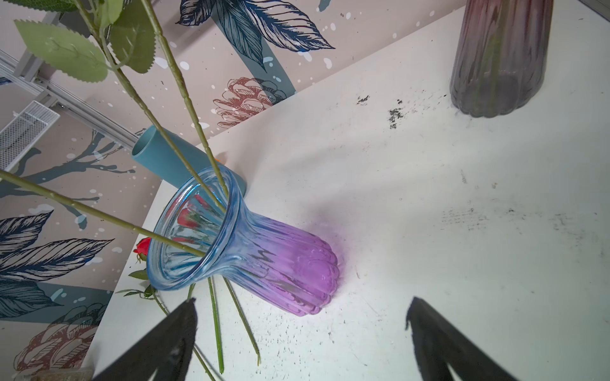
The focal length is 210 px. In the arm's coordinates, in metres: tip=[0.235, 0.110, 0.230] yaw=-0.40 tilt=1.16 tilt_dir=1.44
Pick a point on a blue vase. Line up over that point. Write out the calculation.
Blue vase: pixel (153, 154)
Spot straight below the gripper: (399, 333)
Gap right in the picture: about -0.307 m
Gap up in the picture: about 0.248 m
Picture right, in the arm's axes = (cos(yaw), sin(yaw)) = (cos(-0.40), sin(-0.40)) = (0.921, -0.389)
Picture up, in the arm's axes = (-sin(yaw), cos(yaw)) = (0.389, 0.921)
Move = gap right * picture right + gap up * picture up = -0.307 * (0.921, -0.389) + 0.248 * (0.389, 0.921) = (-0.186, 0.348) m
New position = tip + move = (0.235, 0.110) + (-0.186, 0.348) = (0.049, 0.458) m
Length of the move = sqrt((-0.186)^2 + 0.348^2) = 0.395 m
Lined up to begin with (within 0.02 m)? 0.395 >= 0.02, so no
